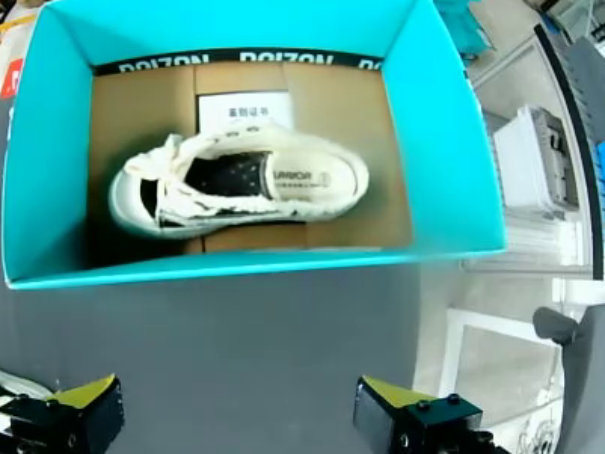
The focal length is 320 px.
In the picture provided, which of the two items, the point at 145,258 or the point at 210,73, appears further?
the point at 210,73

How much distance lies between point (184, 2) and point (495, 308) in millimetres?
1193

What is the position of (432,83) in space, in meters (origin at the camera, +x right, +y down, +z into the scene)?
(0.145, -0.156, 0.301)

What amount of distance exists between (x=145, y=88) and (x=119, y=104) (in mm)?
38

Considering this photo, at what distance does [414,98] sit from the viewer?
1.125 feet

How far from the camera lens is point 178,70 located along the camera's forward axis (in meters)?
0.351

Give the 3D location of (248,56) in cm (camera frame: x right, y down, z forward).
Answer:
(-5.7, -21.5, 35.5)

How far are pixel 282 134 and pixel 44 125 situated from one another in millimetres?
226

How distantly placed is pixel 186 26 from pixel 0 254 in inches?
14.64

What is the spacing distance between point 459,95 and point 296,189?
0.641 ft

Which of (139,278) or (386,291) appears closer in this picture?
(139,278)

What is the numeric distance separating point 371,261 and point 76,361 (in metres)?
0.348

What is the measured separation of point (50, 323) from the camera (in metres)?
0.283

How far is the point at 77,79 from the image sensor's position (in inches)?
10.91

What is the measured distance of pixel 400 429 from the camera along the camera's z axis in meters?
0.076

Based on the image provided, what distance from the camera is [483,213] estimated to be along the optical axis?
26.0cm

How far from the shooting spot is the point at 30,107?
0.190 m

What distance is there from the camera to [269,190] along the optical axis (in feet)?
0.870

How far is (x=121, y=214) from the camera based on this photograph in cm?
26.8

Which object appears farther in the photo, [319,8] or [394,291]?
[394,291]

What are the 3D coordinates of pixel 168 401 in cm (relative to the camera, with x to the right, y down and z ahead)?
(-14.9, 20.0, 30.2)
